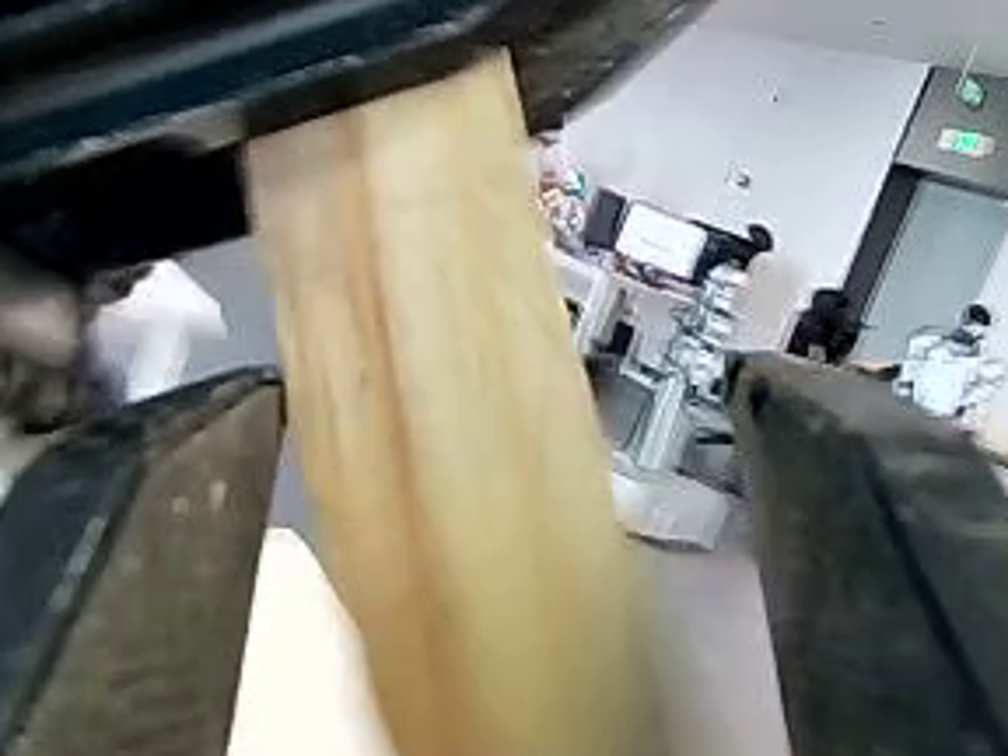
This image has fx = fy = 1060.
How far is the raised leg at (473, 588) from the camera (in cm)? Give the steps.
True span ≈ 2.5 cm
Opposite edges: (354, 625), (629, 542)
Span in the image = √((629 - 354)² + (625 - 542)²) = 287 px
Distance from the camera = focal length · true span / span in the image = 1060 · 2.5 / 287 = 9.2 cm
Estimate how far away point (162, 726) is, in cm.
7.2
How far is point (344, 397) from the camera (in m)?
0.09
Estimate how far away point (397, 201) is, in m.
0.09
